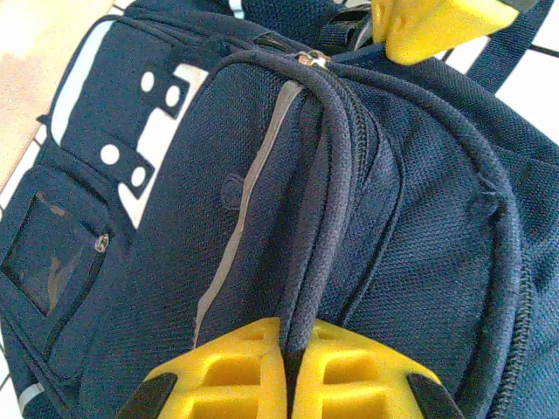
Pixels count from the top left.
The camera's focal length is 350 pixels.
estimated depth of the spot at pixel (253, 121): 130 mm
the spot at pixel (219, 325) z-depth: 117 mm
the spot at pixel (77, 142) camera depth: 282 mm
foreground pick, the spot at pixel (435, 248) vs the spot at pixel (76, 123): The spot at pixel (435, 248)
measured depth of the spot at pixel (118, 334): 177 mm
